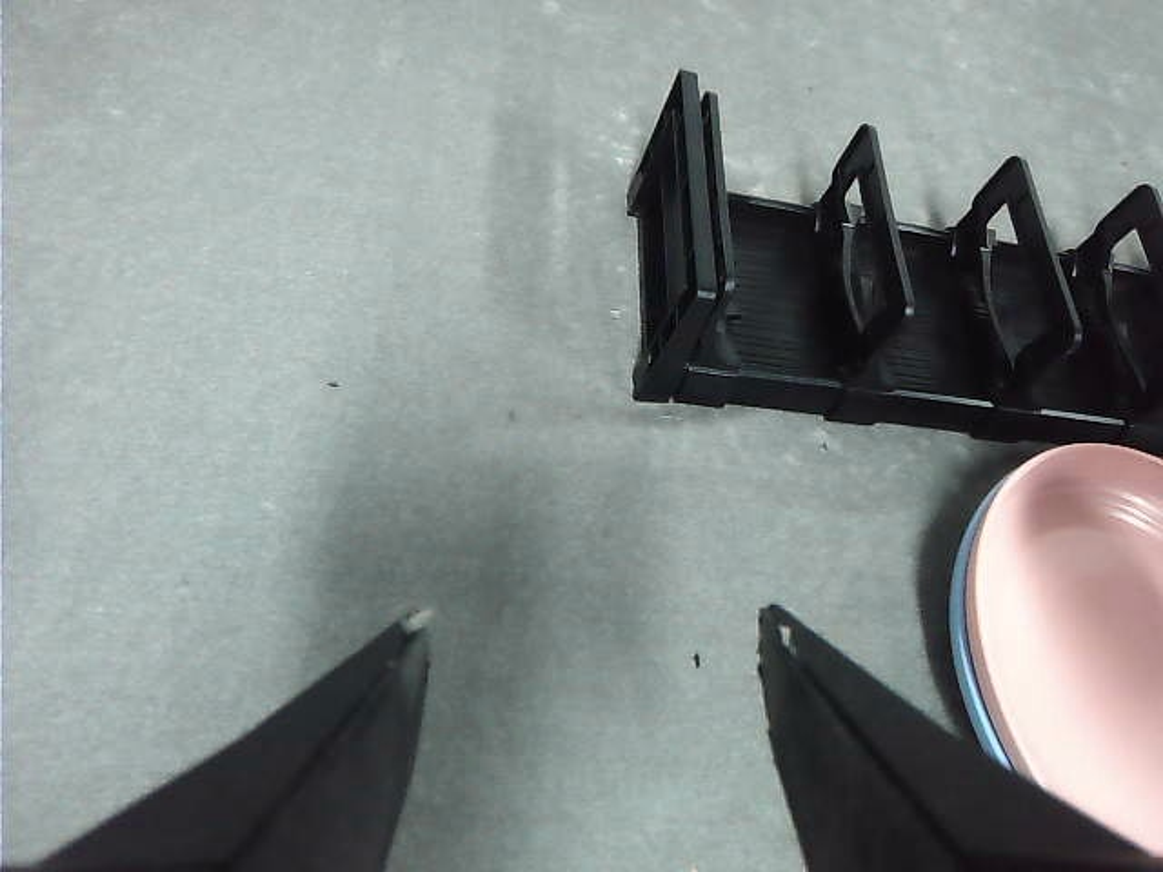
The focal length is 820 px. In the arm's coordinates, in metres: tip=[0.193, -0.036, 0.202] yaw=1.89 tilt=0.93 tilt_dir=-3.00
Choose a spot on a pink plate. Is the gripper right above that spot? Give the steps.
Pink plate: pixel (1063, 594)
Spot straight below the gripper: (469, 805)
Error right in the image ≈ 0.254 m
Error up in the image ≈ 0.092 m
Image right, in the arm's axes = (cos(yaw), sin(yaw)) = (cos(1.89), sin(1.89)) = (-0.314, 0.949)
Image up, in the arm's axes = (-sin(yaw), cos(yaw)) = (-0.949, -0.314)
Move = error right * image right + error up * image up = 0.254 * (-0.314, 0.949) + 0.092 * (-0.949, -0.314) = (-0.167, 0.212) m
Goal = tip + move = (0.193, -0.036) + (-0.167, 0.212) = (0.026, 0.176) m
Length of the move = sqrt((-0.167)^2 + 0.212^2) = 0.270 m
Lined up (within 0.02 m)? 0.270 >= 0.02, so no
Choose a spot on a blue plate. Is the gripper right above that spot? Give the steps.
Blue plate: pixel (964, 662)
Spot straight below the gripper: (469, 805)
Error right in the image ≈ 0.183 m
Error up in the image ≈ 0.053 m
Image right, in the arm's axes = (cos(yaw), sin(yaw)) = (cos(1.89), sin(1.89)) = (-0.314, 0.949)
Image up, in the arm's axes = (-sin(yaw), cos(yaw)) = (-0.949, -0.314)
Move = error right * image right + error up * image up = 0.183 * (-0.314, 0.949) + 0.053 * (-0.949, -0.314) = (-0.108, 0.157) m
Goal = tip + move = (0.193, -0.036) + (-0.108, 0.157) = (0.085, 0.121) m
Length of the move = sqrt((-0.108)^2 + 0.157^2) = 0.191 m
Lined up (within 0.02 m)? 0.191 >= 0.02, so no
